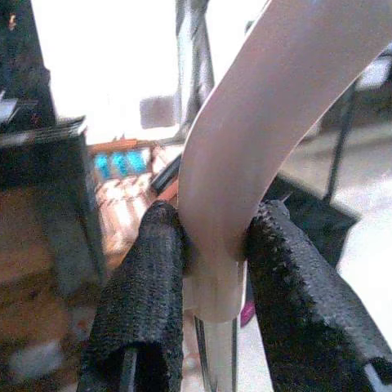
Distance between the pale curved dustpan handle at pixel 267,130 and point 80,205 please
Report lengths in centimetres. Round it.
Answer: 40 centimeters
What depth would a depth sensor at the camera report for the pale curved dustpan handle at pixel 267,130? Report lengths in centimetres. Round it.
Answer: 7 centimeters
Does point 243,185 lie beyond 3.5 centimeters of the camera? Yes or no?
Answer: Yes
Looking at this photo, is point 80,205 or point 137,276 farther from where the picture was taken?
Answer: Point 80,205
